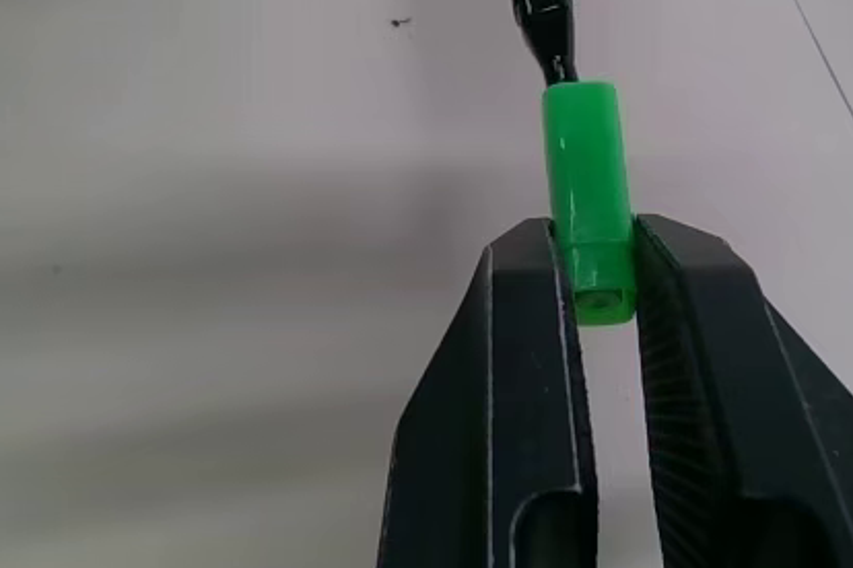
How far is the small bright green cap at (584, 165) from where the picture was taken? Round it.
Around 10 centimetres.
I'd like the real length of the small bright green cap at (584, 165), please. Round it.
Around 3 centimetres.
